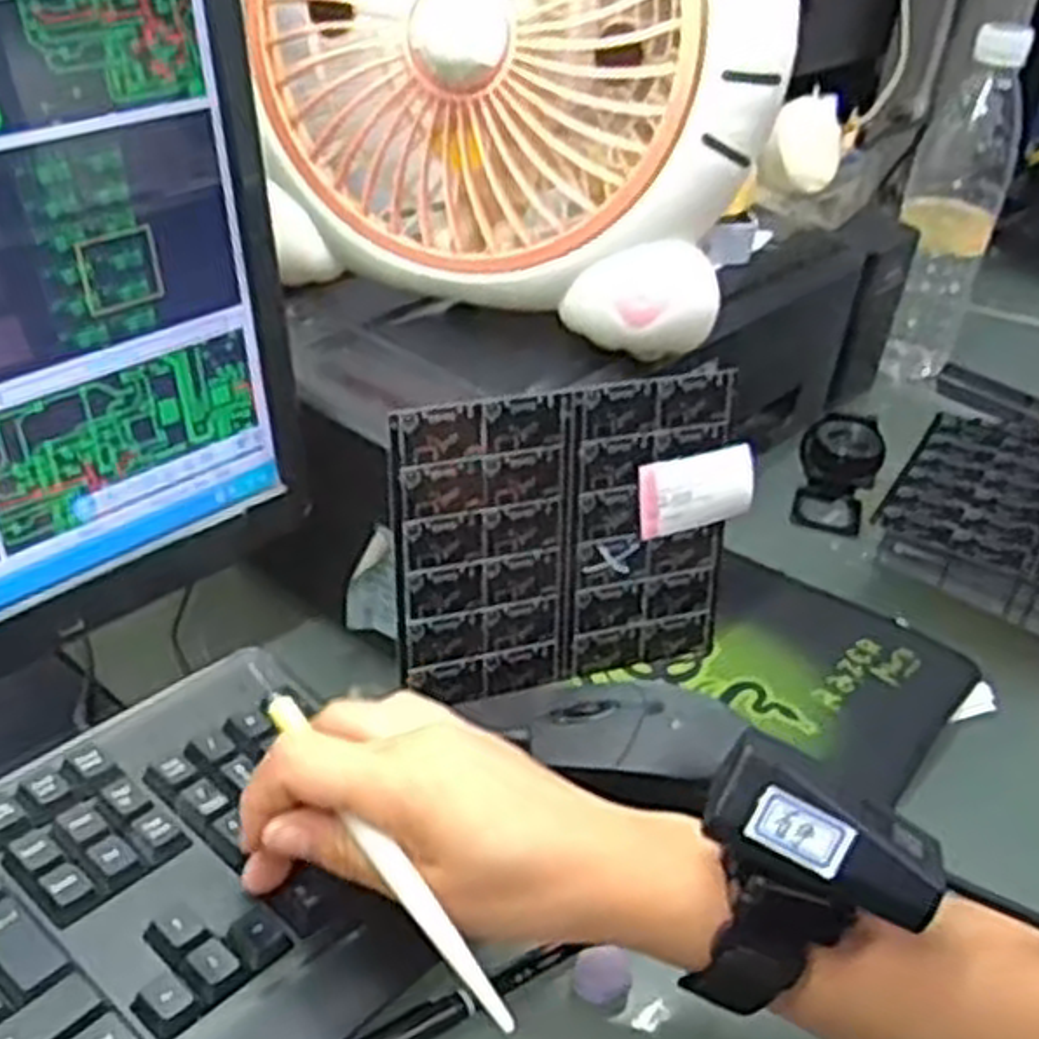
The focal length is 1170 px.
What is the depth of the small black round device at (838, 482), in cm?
71.4
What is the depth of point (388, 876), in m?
0.37
